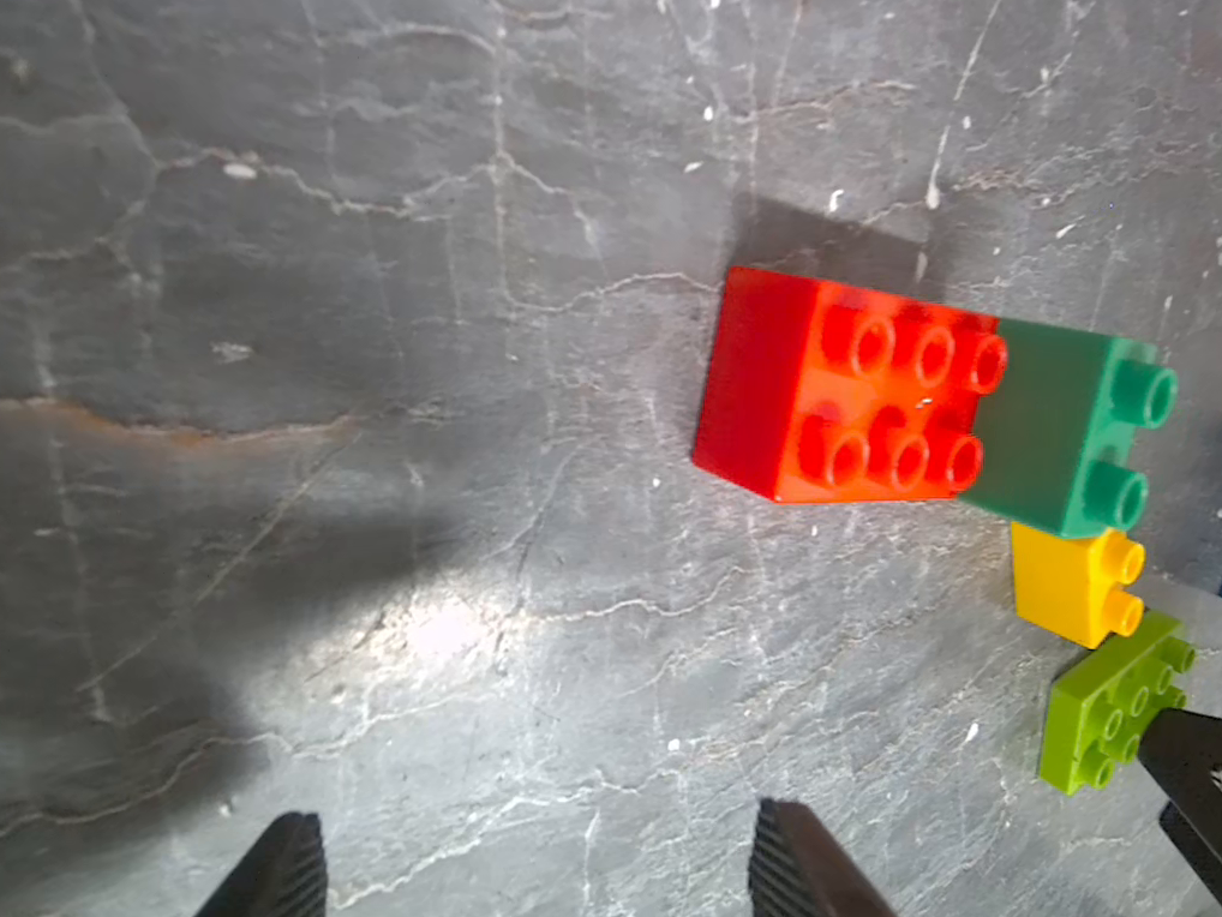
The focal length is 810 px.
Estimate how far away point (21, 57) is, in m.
0.076
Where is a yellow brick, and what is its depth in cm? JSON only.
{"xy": [1076, 575], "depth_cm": 19.2}
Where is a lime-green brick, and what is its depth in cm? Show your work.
Pixel: (1115, 690)
Edge pixels: (1042, 777), (1180, 630)
Apparent span = √((1180 - 1042)² + (777 - 630)²) = 202 px
Actual span ≈ 6.5 cm
Distance from the camera = focal length × actual span / apparent span = 810 × 6.5 / 202 = 26.1 cm
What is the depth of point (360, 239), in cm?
9.7
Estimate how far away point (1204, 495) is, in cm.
27.0
